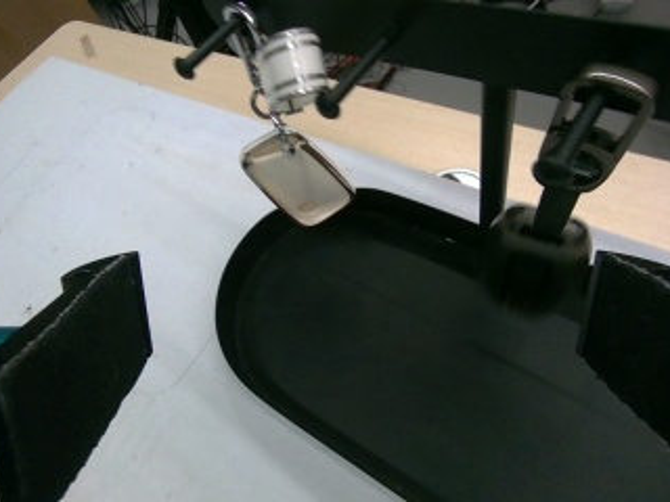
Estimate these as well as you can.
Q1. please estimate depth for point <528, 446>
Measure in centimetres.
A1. 24.2

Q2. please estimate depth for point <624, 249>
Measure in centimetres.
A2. 28.8

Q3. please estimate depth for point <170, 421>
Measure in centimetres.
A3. 29.1

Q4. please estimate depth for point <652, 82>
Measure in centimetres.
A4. 11.9

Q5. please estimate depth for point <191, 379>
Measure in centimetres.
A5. 30.2

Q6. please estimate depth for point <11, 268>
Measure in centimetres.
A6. 39.3

